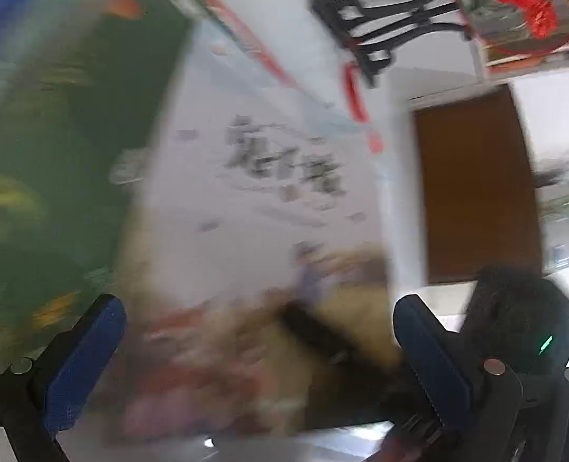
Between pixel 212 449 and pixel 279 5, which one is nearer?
pixel 212 449

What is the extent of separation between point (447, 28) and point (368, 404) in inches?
15.72

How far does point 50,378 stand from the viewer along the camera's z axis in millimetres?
59

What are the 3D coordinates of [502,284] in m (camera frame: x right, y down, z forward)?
(0.141, 0.038, 0.174)

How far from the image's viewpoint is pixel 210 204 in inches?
6.27

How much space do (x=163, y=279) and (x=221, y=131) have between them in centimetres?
8.5

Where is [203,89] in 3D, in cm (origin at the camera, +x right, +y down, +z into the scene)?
(-4.3, -7.6, 15.8)

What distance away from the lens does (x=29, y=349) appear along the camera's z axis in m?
0.084

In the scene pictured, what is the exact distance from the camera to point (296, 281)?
194mm

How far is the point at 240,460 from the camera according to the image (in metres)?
0.170

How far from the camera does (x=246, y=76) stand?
7.38 inches

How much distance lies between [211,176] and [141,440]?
138 mm

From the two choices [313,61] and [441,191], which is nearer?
[313,61]

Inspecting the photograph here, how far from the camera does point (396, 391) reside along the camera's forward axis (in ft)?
0.443

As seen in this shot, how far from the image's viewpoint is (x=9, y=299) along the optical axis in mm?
81

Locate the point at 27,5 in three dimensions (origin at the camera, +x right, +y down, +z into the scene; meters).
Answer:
(-0.105, -0.091, 0.076)

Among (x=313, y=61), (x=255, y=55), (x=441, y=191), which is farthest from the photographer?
(x=441, y=191)

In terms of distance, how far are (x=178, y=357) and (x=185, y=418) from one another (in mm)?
35

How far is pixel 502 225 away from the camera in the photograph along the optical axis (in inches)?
19.46

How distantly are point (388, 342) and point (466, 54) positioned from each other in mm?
513

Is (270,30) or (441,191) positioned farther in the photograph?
(441,191)

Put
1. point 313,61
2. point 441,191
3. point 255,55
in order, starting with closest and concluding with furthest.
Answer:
1. point 255,55
2. point 313,61
3. point 441,191

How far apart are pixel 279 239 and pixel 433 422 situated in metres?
0.134
